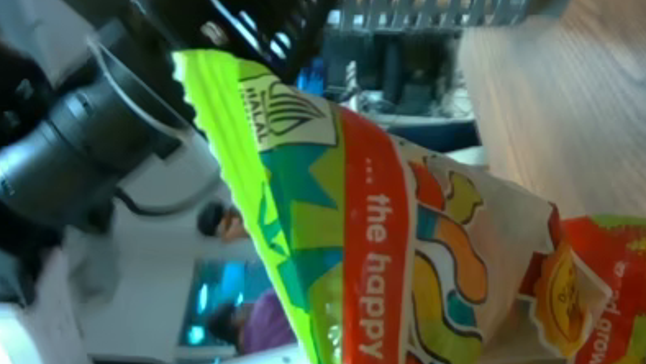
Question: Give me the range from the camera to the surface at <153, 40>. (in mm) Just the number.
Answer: 229

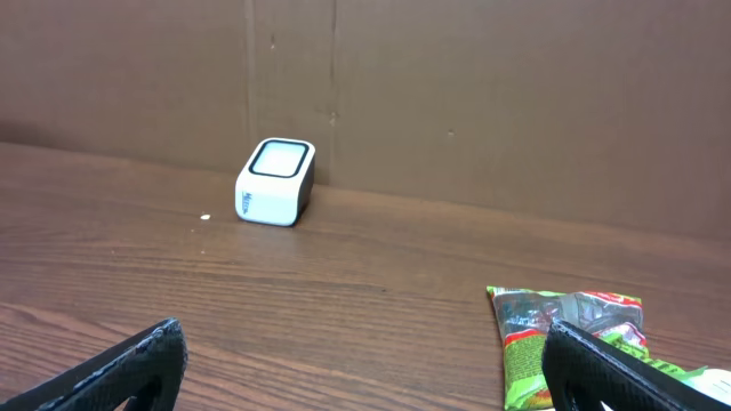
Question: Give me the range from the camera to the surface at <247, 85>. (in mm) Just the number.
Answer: 617

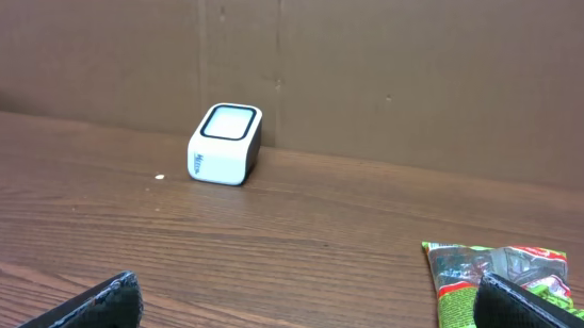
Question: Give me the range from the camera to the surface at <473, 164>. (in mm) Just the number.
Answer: 585

